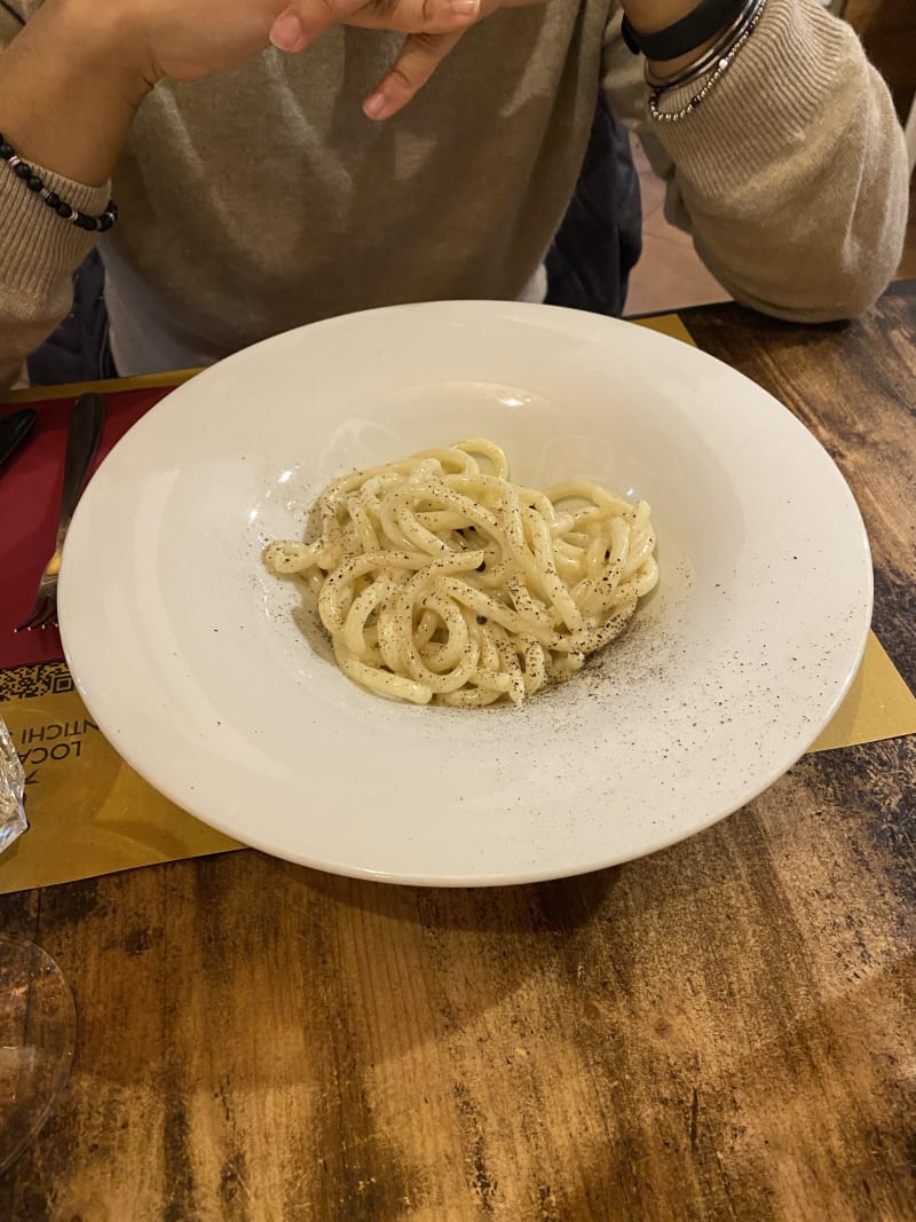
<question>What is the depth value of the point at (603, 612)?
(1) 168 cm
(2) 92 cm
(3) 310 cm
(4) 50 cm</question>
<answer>4</answer>
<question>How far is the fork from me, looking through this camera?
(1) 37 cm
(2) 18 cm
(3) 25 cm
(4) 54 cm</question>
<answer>4</answer>
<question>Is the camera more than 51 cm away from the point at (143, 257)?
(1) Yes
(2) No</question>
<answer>1</answer>
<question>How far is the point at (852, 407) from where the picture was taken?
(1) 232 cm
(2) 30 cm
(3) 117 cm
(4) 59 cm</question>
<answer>4</answer>
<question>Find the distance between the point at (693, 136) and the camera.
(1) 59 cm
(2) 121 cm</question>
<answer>1</answer>
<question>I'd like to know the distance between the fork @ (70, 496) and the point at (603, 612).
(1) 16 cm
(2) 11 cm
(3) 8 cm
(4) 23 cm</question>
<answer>4</answer>
